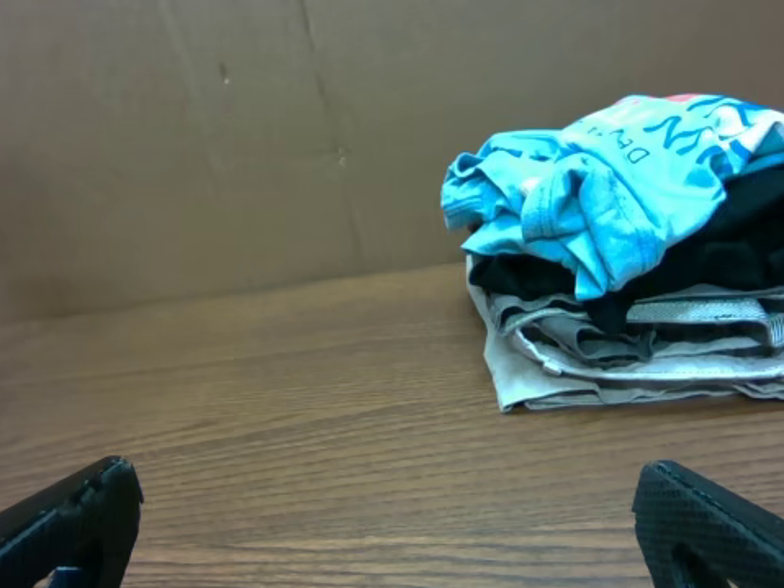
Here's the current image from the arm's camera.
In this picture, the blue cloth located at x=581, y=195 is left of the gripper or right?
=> right
